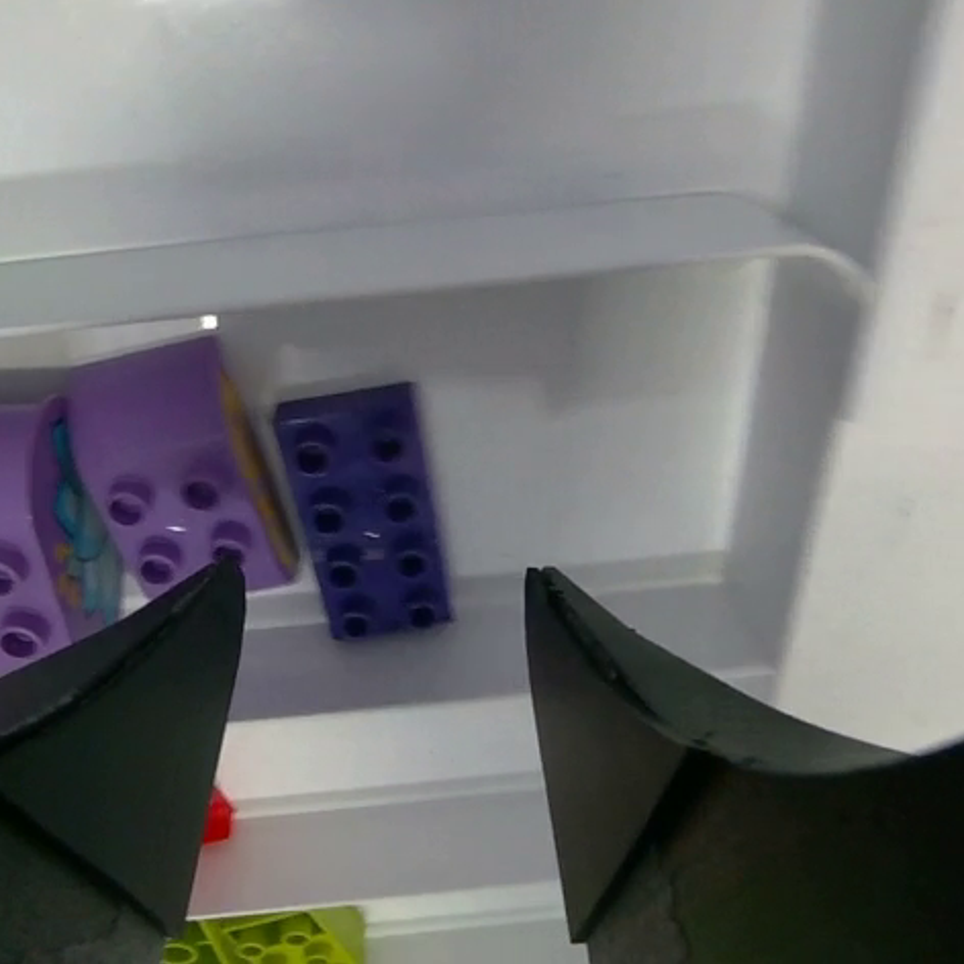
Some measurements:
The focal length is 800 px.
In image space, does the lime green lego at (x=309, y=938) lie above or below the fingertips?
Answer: Below
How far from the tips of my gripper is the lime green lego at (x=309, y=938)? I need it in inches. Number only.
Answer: 6.6
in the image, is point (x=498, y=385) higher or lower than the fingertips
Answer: Higher
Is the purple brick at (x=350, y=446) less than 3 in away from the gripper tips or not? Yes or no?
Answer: Yes
